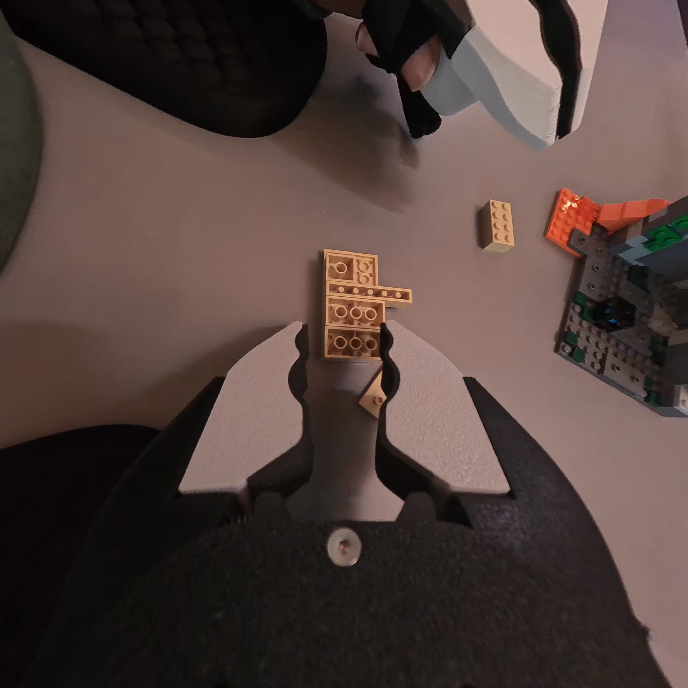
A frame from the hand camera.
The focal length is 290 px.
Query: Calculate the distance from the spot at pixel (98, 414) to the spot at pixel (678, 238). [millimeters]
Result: About 346 mm.
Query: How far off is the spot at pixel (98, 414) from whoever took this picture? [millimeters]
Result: About 129 mm.
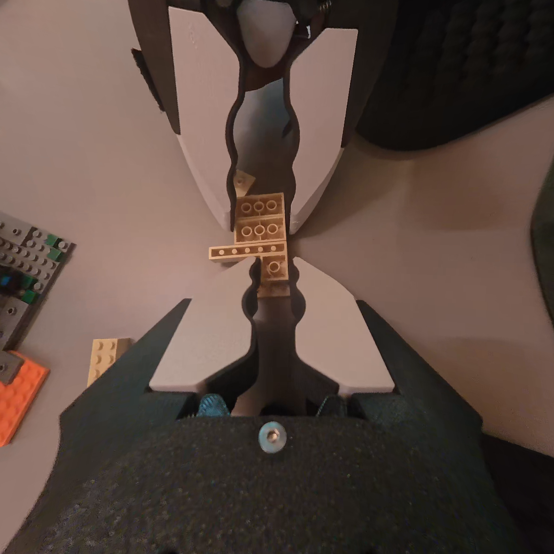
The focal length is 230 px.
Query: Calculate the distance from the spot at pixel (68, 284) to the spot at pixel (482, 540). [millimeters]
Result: About 224 mm.
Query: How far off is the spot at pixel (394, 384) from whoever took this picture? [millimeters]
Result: About 64 mm.
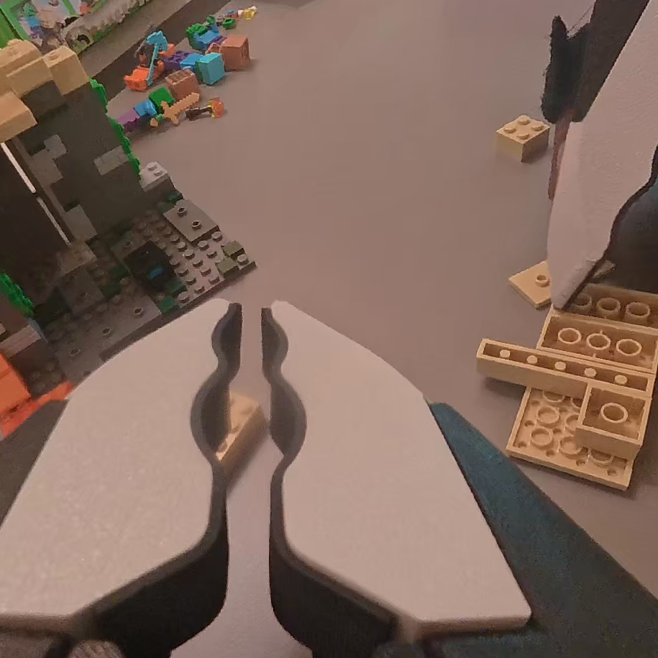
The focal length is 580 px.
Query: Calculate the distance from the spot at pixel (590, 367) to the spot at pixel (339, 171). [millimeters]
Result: About 165 mm.
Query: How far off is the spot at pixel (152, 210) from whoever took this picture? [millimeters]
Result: About 301 mm.
